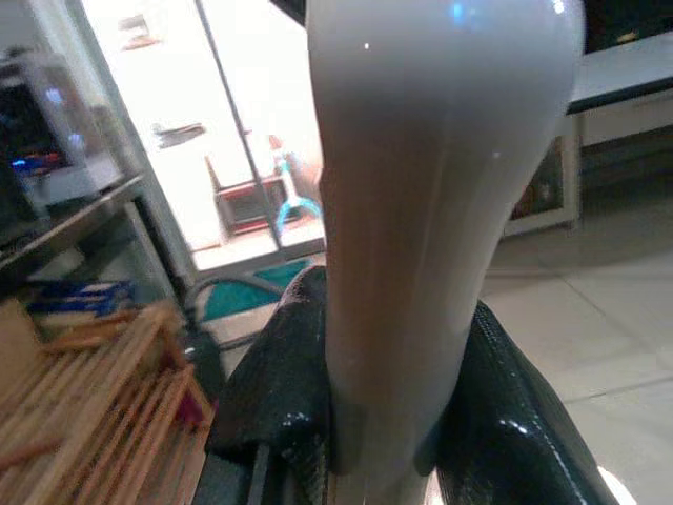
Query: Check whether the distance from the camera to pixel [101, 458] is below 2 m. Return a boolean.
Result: true
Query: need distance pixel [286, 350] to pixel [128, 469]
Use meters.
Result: ~0.995 m
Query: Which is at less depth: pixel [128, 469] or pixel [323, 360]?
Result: pixel [323, 360]
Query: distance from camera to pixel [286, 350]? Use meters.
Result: ~0.062 m
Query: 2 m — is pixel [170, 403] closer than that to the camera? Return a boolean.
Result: true
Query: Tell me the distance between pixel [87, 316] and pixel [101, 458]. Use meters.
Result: ~0.370 m
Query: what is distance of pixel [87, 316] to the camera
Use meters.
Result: ~1.112 m
